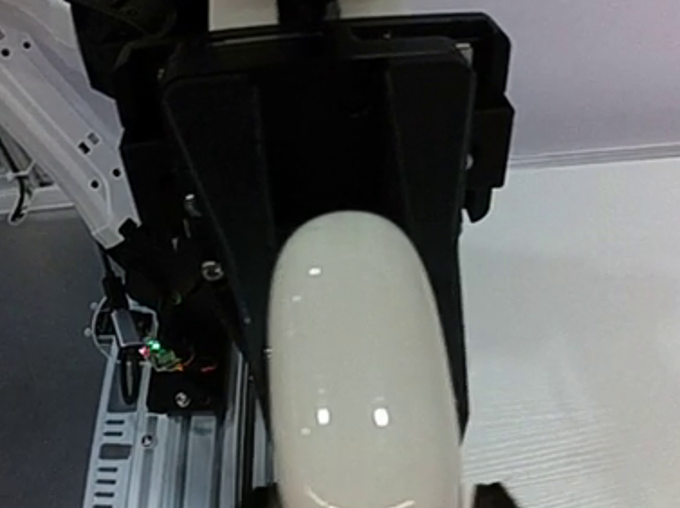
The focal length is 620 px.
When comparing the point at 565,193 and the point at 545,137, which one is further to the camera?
the point at 545,137

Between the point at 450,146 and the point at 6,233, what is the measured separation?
2.243ft

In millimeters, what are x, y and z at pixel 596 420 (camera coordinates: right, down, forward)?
(202, 136, 450)

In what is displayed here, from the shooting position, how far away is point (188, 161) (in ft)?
0.380

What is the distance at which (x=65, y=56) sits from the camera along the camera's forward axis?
27.1 centimetres

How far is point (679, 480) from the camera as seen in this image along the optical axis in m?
0.407

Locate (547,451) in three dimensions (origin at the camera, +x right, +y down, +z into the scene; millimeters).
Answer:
(158, 155, 442)

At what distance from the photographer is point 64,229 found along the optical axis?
0.650m

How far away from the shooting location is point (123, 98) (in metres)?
0.144

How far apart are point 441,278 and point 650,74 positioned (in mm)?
640

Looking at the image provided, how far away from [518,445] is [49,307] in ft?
1.521

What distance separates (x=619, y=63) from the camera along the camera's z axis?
0.603 m

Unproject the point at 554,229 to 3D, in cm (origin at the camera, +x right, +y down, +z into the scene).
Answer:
(20.9, -2.2, 57.6)

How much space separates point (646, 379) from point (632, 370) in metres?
0.015

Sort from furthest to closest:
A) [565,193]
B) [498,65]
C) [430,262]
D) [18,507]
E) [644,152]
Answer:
[644,152]
[565,193]
[18,507]
[498,65]
[430,262]

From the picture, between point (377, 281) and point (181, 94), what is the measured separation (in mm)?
67

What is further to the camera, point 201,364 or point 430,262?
point 201,364

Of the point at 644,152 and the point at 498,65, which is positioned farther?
the point at 644,152

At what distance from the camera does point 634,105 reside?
646 mm

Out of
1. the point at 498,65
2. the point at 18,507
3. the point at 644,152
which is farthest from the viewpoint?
the point at 644,152

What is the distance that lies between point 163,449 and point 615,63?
592 mm

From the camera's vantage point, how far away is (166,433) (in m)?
0.488

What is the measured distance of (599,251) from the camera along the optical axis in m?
0.553
